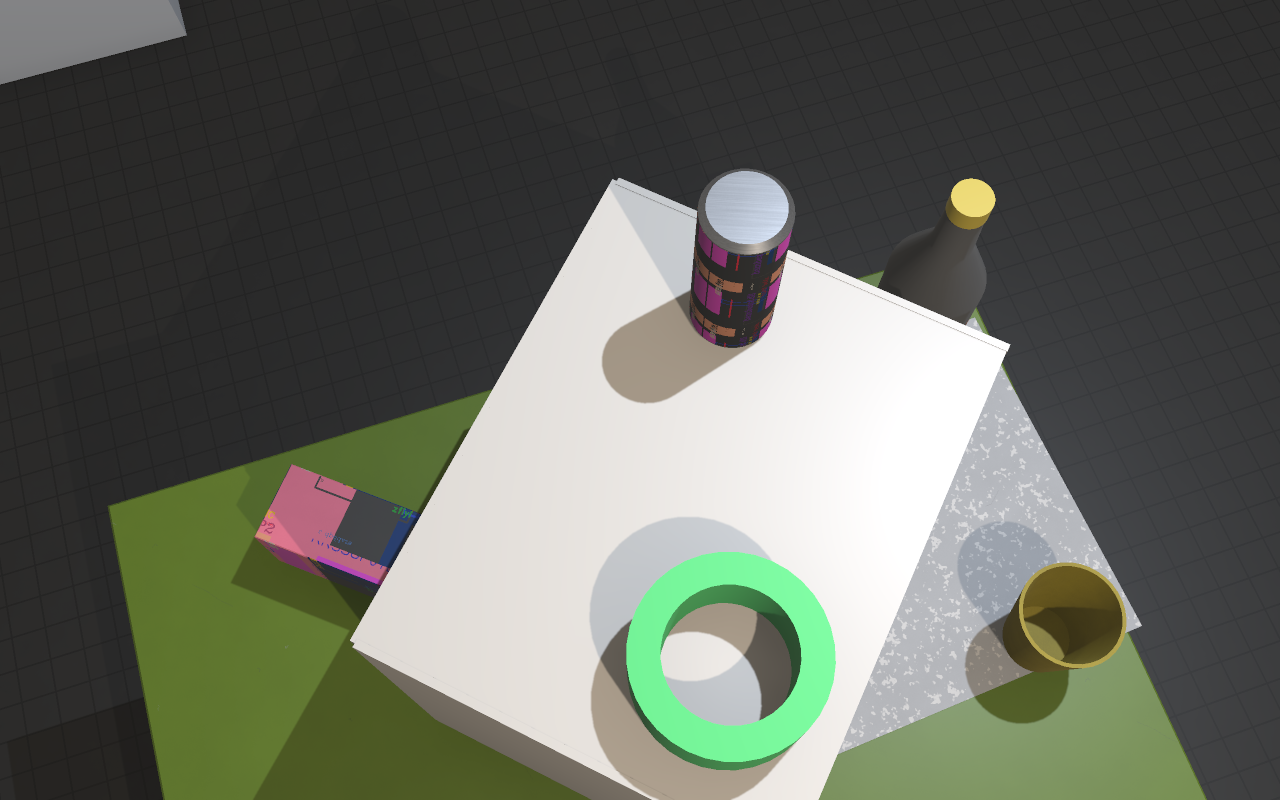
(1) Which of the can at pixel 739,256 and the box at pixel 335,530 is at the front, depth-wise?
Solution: The can sits closer.
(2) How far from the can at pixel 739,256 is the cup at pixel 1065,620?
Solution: Just about 54.6 centimeters.
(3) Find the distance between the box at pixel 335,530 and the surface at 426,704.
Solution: It's about 18.2 centimeters.
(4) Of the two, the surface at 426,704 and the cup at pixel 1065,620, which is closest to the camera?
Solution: Looks like the surface at 426,704.
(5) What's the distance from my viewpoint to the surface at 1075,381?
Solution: The surface at 1075,381 sits about 181.1 centimeters away.
